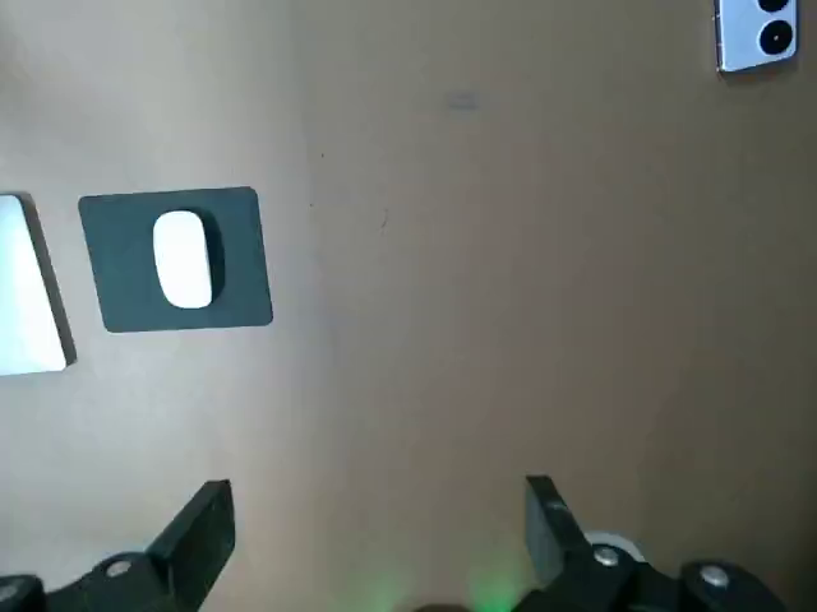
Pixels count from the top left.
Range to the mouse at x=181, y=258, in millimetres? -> 564
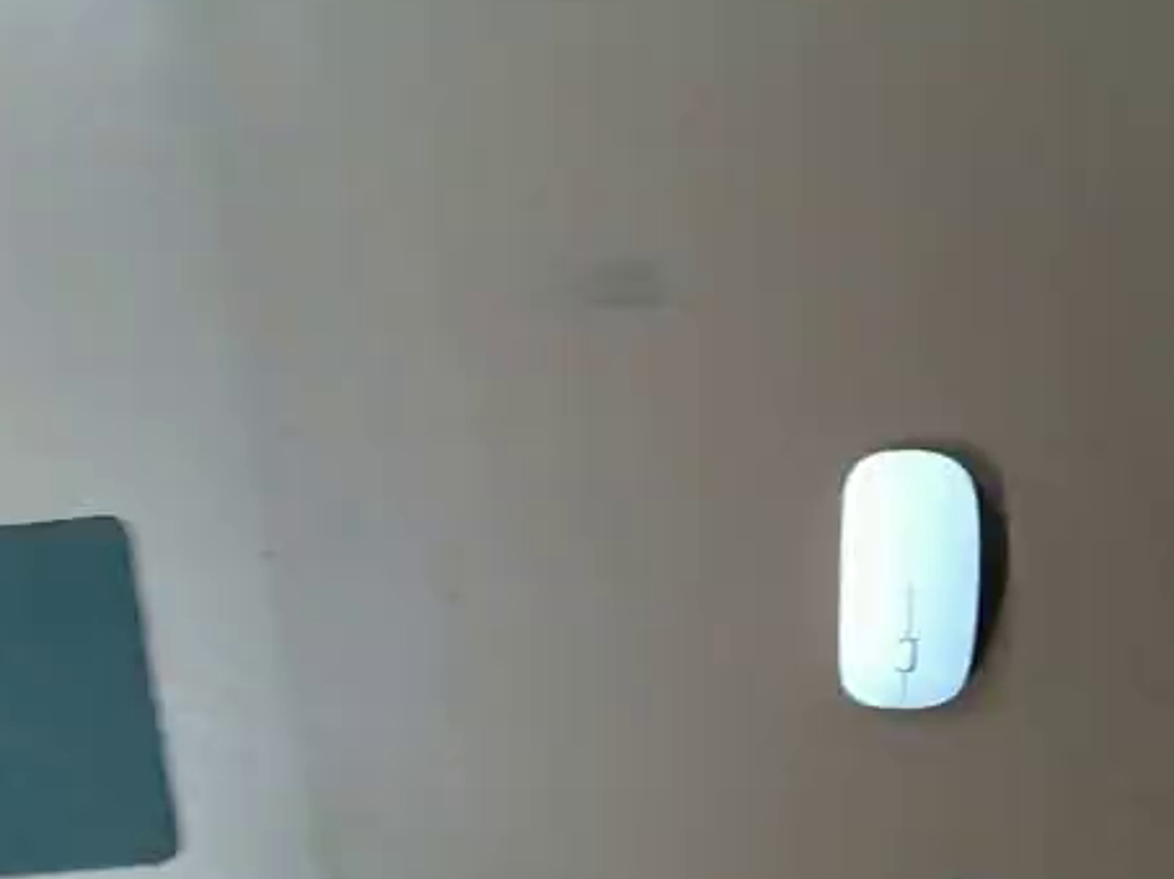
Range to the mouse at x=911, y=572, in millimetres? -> 418
